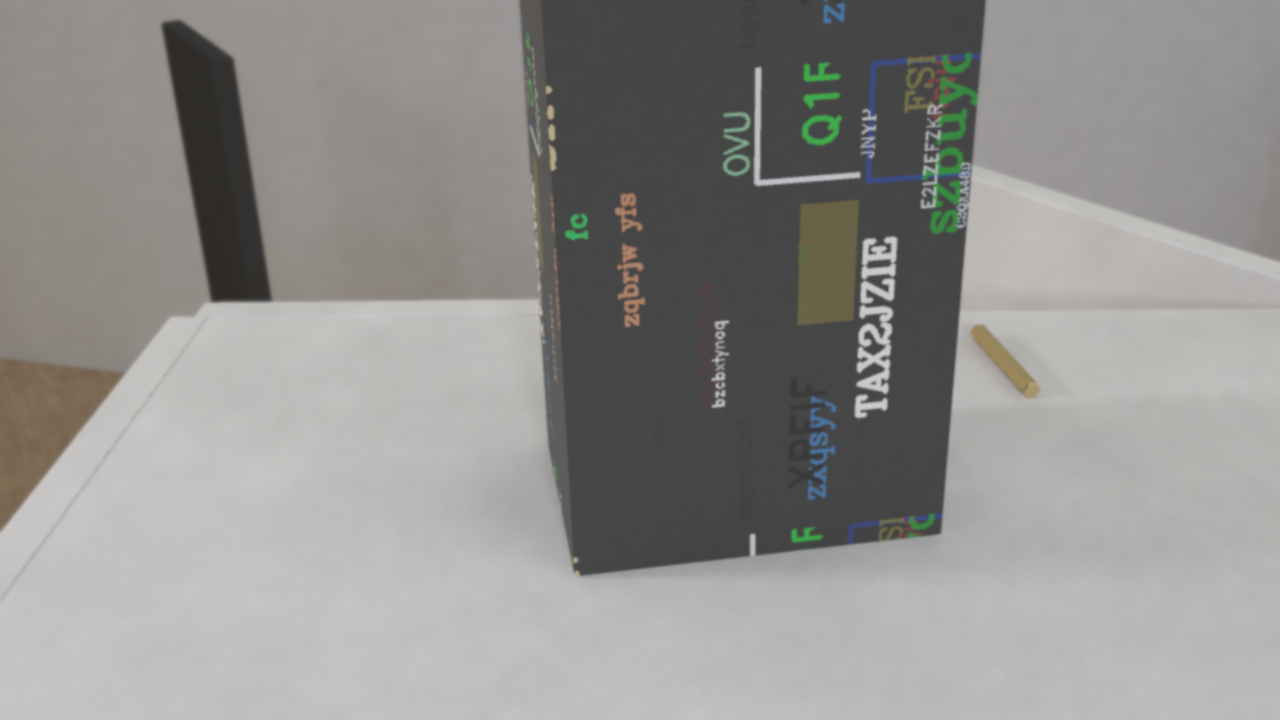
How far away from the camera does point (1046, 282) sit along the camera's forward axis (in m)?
0.603

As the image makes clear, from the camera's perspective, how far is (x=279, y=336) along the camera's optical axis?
0.491m

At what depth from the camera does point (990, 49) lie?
111.24 inches

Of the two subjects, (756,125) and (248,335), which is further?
(248,335)

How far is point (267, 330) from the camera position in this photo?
0.496m

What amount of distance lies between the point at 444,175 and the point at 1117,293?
2.832m

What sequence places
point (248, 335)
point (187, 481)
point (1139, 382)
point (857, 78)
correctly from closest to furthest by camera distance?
point (857, 78) → point (187, 481) → point (1139, 382) → point (248, 335)

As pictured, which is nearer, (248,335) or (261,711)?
(261,711)

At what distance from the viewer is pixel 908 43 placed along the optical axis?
0.309m

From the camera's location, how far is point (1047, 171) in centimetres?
290.3

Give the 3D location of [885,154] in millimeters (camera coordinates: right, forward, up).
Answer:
(56, 319, 47)

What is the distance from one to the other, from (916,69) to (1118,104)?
268.7 cm

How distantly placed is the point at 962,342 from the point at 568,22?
227mm

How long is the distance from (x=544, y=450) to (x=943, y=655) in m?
0.140

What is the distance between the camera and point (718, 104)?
0.308 meters

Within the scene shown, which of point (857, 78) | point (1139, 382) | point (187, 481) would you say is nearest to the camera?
point (857, 78)

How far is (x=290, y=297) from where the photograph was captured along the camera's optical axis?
11.744 ft

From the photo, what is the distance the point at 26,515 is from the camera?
39.1 centimetres

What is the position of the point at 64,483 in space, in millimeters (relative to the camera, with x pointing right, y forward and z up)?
(-167, 405, -36)

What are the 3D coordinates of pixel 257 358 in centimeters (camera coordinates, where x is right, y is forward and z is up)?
(-13.0, 47.6, 0.1)

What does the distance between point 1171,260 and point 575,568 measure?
0.310 metres

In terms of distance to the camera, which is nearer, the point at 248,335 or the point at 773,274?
the point at 773,274

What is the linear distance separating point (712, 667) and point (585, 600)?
41 mm
